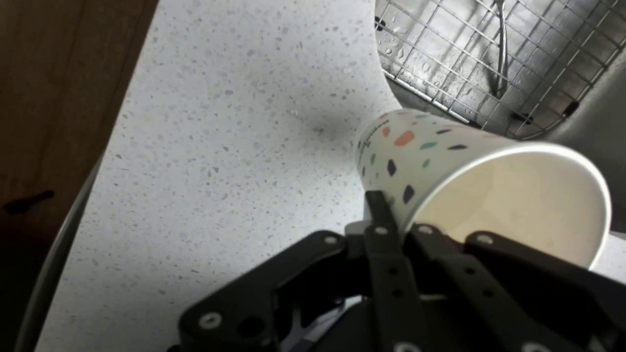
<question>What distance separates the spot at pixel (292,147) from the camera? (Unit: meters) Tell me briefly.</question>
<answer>The depth of the spot at pixel (292,147) is 0.251 meters.</answer>
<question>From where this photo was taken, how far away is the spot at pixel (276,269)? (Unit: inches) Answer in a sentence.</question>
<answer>Looking through the camera, the spot at pixel (276,269) is about 4.1 inches away.</answer>
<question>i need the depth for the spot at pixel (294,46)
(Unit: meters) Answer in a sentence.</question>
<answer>From the viewpoint of this photo, the spot at pixel (294,46) is 0.223 meters away.</answer>
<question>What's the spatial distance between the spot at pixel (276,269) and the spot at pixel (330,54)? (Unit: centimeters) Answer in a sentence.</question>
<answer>The straight-line distance between the spot at pixel (276,269) and the spot at pixel (330,54) is 16.3 centimeters.</answer>
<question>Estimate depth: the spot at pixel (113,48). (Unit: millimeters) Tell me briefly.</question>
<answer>The depth of the spot at pixel (113,48) is 1072 millimeters.</answer>
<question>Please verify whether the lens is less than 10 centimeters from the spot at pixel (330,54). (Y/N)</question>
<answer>N</answer>
